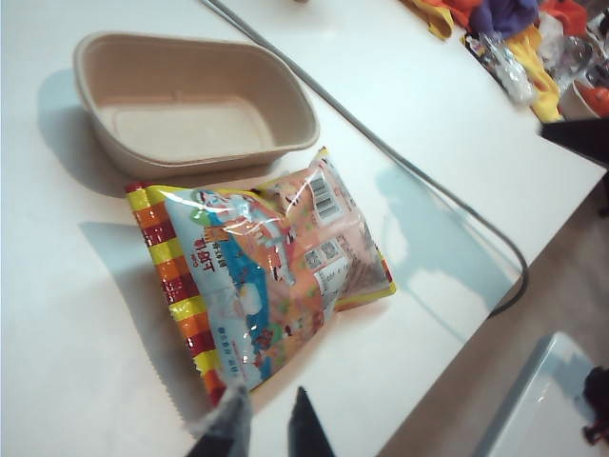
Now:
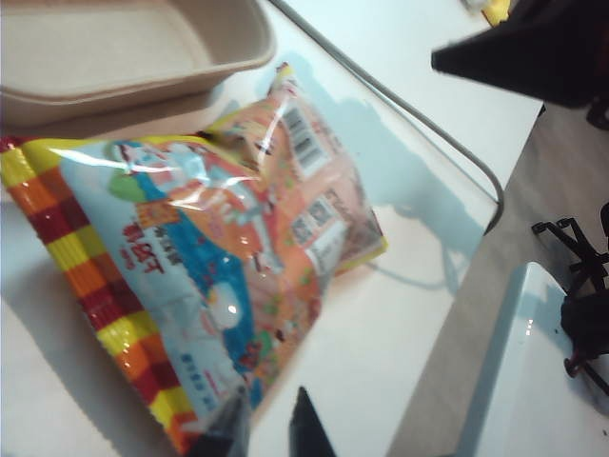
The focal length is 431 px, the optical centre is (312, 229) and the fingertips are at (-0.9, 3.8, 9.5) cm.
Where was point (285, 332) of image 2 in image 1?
[293, 329]
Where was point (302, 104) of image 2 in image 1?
[328, 175]
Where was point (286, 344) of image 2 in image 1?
[293, 338]
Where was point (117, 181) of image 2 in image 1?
[196, 213]
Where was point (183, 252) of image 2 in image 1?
[228, 260]
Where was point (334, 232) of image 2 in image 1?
[339, 265]
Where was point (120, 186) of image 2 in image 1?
[197, 215]
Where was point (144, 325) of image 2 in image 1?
[198, 305]
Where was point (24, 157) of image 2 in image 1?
[145, 195]
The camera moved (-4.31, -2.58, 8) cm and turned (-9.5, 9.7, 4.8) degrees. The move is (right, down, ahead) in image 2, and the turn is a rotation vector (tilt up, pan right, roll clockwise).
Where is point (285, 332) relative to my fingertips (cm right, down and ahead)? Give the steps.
In image 1: (293, 329)
Lens distortion: small
Corrected for the turn = (293, 329) rotated by (9.5, -9.7, -4.8) degrees = (225, 261)
Disparity in y = 261 - 332 = -71 px
Pixels from centre = 261 - 229 = 32 px
Depth = (focal length × move down - pixels from centre × move ahead) / disparity = (431 × (-2.58) - 32 × 8) / (-71) = (-1111.98 - 256) / (-71) = -1367.98 / (-71) = 19.3 cm
Right of the camera = (x - centre x) × depth / focal length = (285 - 312) × 19.3 / 431 = -1.2 cm
Down from the camera = (y - centre y) × depth / focal length = (332 - 229) × 19.3 / 431 = 4.6 cm
Offset = (right, down, depth) - fingertips = (-1.2, 4.6, 19.3) - (-0.9, 3.8, 9.5) = (-0.3, 0.8, 9.8) cm
Between the fingers? no
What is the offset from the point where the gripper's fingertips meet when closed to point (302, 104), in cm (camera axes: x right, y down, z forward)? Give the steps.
In image 1: (328, 175)
Lens distortion: small
Corrected for the turn = (328, 175) rotated by (9.5, -9.7, -4.8) degrees = (246, 101)
Disparity in x = 246 - 302 = -56 px
Pixels from centre = 246 - 312 = -66 px
Depth = (focal length × move right - pixels from centre × move ahead) / disparity = (431 × (-4.31) - (-66) × 8) / (-56) = (-1857.61 - (-528)) / (-56) = -1329.61 / (-56) = 23.7 cm
Right of the camera = (x - centre x) × depth / focal length = (302 - 312) × 23.7 / 431 = -0.5 cm
Down from the camera = (y - centre y) × depth / focal length = (104 - 229) × 23.7 / 431 = -6.9 cm
Offset = (right, down, depth) - fingertips = (-0.5, -6.9, 23.7) - (-0.9, 3.8, 9.5) = (0.4, -10.7, 14.2) cm
Between the fingers? no
